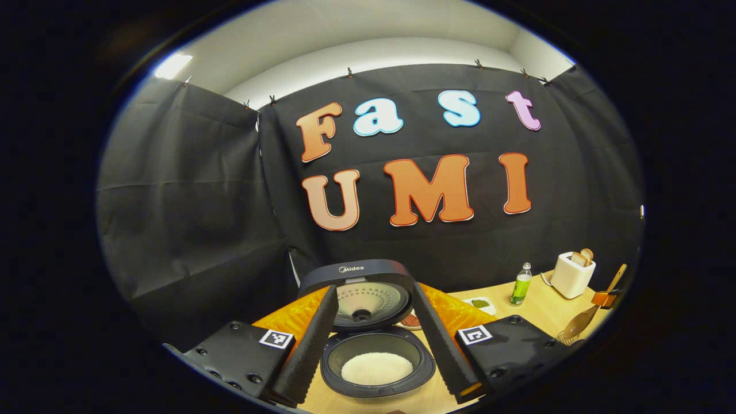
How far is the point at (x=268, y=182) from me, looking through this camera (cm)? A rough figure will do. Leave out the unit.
99
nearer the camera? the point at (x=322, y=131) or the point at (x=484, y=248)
point at (x=484, y=248)
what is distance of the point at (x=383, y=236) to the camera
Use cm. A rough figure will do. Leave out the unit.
81
